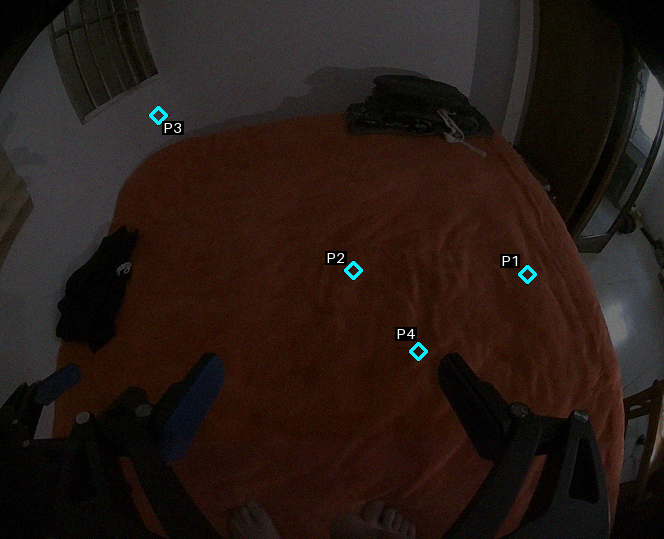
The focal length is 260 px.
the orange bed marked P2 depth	46.9 centimetres
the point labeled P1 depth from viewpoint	41.3 centimetres
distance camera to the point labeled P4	37.3 centimetres
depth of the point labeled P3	81.8 centimetres
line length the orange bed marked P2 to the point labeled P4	18.9 centimetres
